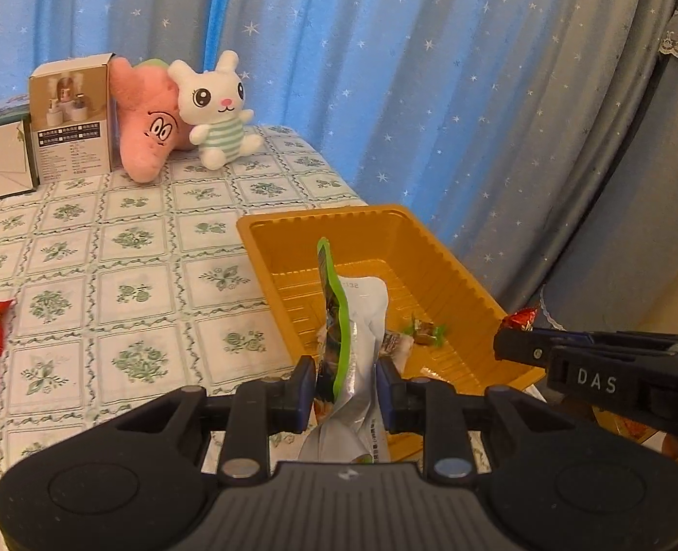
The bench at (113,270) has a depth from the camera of 346 mm.
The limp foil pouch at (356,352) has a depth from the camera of 143 mm.
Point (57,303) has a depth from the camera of 295 mm.
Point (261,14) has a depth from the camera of 571 mm.
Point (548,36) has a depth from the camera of 721 mm.
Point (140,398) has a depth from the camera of 257 mm.
